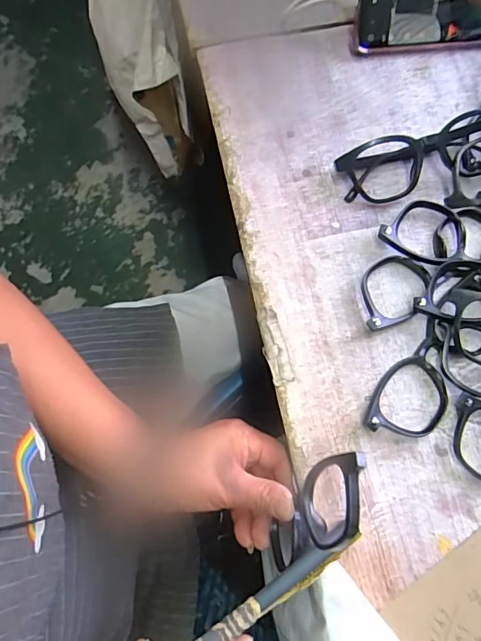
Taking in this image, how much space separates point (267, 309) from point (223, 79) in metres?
0.201

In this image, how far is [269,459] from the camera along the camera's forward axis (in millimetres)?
335

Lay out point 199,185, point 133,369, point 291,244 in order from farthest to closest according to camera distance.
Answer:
point 199,185
point 133,369
point 291,244

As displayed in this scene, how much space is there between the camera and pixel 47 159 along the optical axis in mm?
1187

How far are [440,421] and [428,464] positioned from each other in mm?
31

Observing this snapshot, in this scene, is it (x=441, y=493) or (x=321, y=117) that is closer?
(x=441, y=493)

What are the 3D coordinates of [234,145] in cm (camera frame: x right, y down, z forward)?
(-0.3, -14.0, 36.7)

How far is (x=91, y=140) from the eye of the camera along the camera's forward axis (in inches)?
48.00

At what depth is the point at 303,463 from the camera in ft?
1.016

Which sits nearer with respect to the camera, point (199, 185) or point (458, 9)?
point (458, 9)

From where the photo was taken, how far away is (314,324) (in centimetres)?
33.1

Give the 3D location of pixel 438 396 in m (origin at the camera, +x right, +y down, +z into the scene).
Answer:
(0.142, 0.054, 0.316)

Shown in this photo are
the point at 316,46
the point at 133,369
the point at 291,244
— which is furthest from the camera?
the point at 133,369

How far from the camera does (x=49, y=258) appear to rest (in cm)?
114.9

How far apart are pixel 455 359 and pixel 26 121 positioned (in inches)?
49.60

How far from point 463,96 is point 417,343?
0.226 metres

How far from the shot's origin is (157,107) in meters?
0.580

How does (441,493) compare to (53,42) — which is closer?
(441,493)

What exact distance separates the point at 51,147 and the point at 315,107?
1014mm

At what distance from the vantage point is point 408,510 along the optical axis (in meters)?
0.300

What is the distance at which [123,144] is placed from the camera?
3.970 ft

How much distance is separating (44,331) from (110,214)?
879 mm

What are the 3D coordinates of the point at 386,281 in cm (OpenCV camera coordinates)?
(11.1, -2.9, 33.7)
